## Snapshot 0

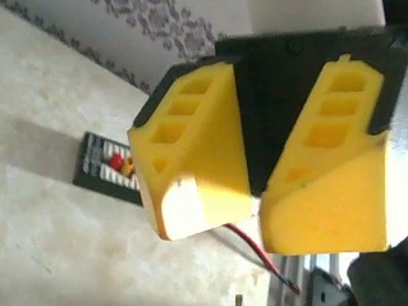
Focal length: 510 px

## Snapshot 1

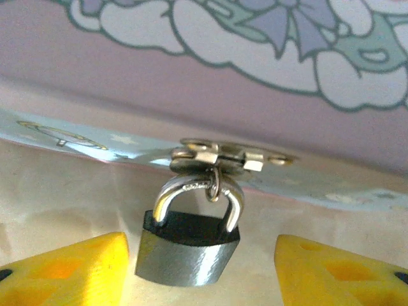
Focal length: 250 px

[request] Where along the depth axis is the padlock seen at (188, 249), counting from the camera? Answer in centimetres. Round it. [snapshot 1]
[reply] 8 cm.
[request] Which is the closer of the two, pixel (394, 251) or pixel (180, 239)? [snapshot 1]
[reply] Pixel (180, 239).
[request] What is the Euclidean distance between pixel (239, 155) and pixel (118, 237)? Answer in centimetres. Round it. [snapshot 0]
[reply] 35 cm.
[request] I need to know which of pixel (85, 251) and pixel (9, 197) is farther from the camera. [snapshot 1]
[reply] Pixel (9, 197).
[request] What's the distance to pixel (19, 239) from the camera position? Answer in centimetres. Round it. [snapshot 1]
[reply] 9 cm.
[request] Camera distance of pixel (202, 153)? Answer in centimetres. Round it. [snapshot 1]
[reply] 6 cm.
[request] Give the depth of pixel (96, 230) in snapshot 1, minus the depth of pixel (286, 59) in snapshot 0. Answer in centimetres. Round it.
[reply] -8 cm.
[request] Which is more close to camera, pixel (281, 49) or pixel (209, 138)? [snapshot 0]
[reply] Pixel (209, 138).
